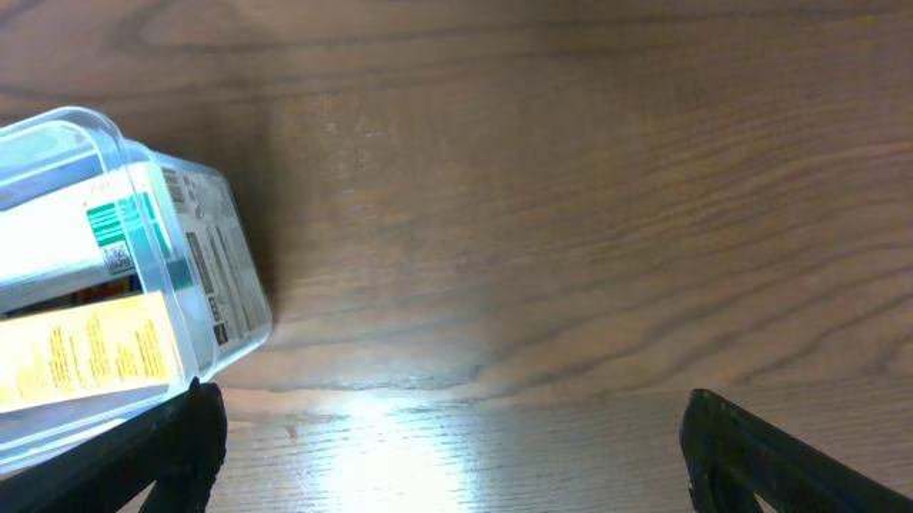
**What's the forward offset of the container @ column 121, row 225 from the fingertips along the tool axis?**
About 10 centimetres, forward only.

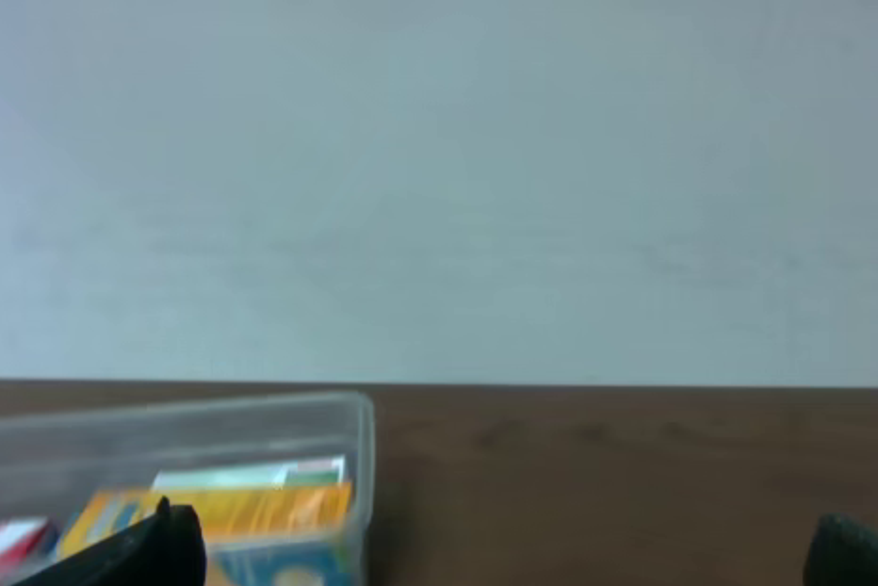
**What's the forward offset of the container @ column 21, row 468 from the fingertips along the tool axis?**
About 24 centimetres, forward only.

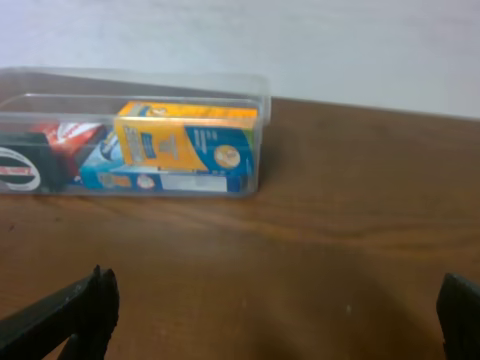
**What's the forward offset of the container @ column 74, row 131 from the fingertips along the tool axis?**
About 22 centimetres, forward only.

